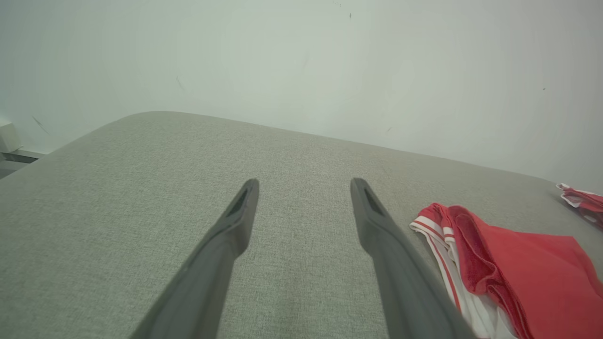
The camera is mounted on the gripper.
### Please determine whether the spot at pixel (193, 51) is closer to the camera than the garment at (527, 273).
no

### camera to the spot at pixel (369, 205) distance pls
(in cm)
8.6

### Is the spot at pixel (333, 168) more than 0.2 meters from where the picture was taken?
yes

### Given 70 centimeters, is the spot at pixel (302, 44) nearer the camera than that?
yes

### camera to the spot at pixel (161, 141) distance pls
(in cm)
34.4

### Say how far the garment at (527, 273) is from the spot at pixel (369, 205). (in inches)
9.2

